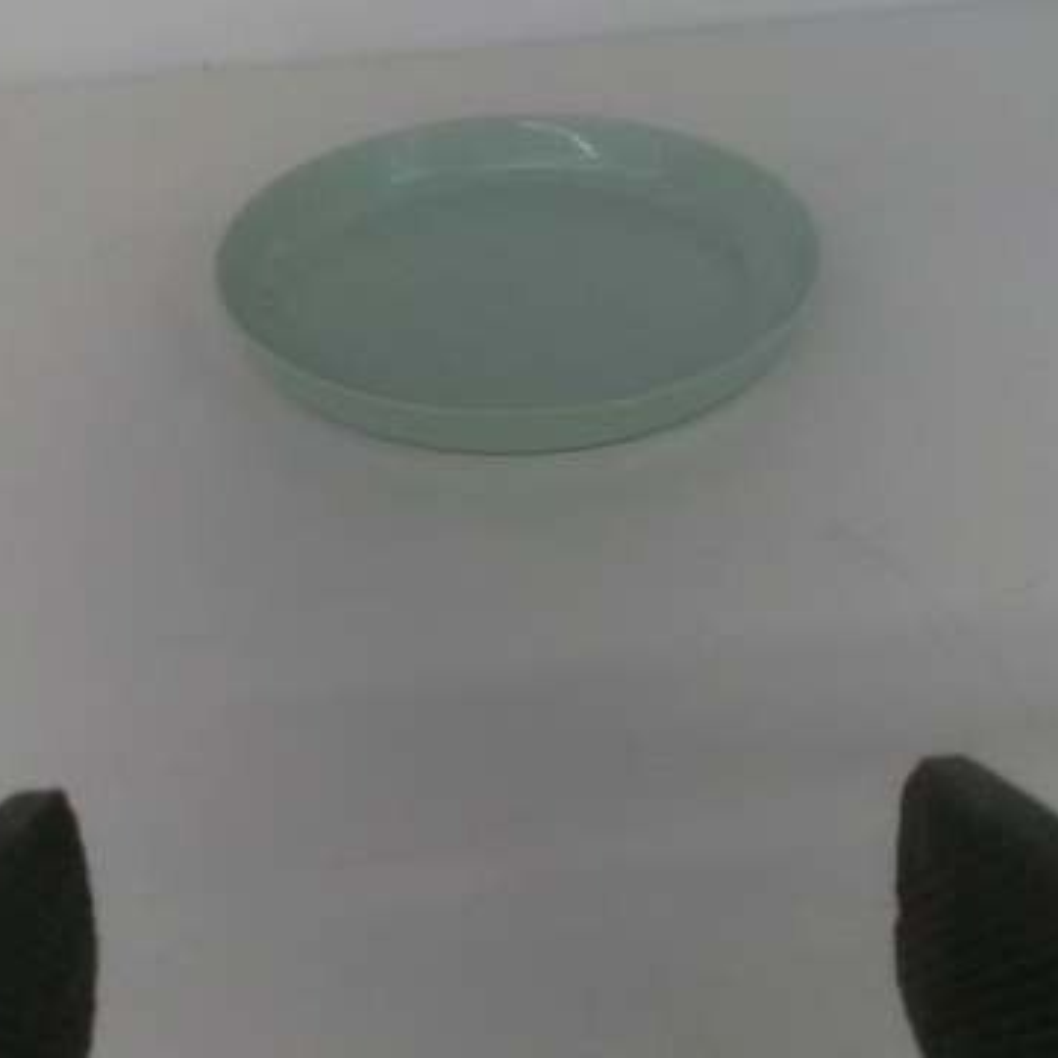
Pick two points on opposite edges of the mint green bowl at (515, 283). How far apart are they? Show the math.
Physical span ≈ 18.2 cm
Edge pixels: (218, 285), (809, 285)
Span in pixels = 809 − 218 = 591 px
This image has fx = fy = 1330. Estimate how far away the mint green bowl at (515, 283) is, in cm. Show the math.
Depth = focal length × physical span ÷ span in pixels = 1330 × 18.2 ÷ 591 = 41.0 cm
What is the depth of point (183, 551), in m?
0.340
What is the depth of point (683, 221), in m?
0.456
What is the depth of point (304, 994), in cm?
24.2
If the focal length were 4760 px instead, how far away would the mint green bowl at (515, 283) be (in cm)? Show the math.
Depth = focal length × physical span ÷ span in pixels = 4760 × 18.2 ÷ 591 = 146.6 cm
